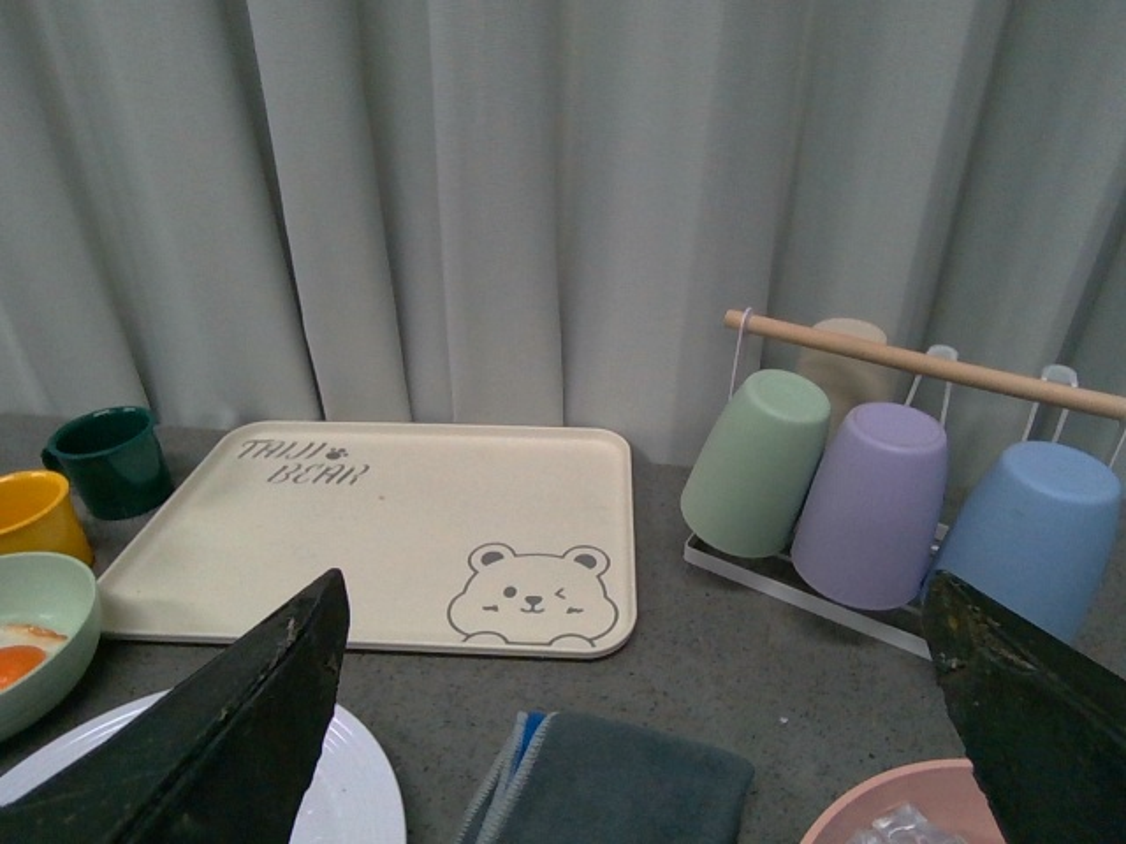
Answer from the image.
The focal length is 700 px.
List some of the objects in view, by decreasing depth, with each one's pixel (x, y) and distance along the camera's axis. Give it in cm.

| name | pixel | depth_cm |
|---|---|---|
| cream bear tray | [449, 538] | 54.1 |
| green cup | [115, 459] | 54.1 |
| yellow mug | [37, 512] | 50.6 |
| cup drying rack | [776, 577] | 48.6 |
| light green bowl | [55, 591] | 44.9 |
| fried egg toy | [23, 647] | 42.9 |
| green cup | [745, 493] | 42.5 |
| purple cup | [870, 517] | 38.1 |
| dark gray cloth | [563, 778] | 35.9 |
| white plate | [352, 797] | 34.6 |
| blue cup | [1037, 535] | 34.0 |

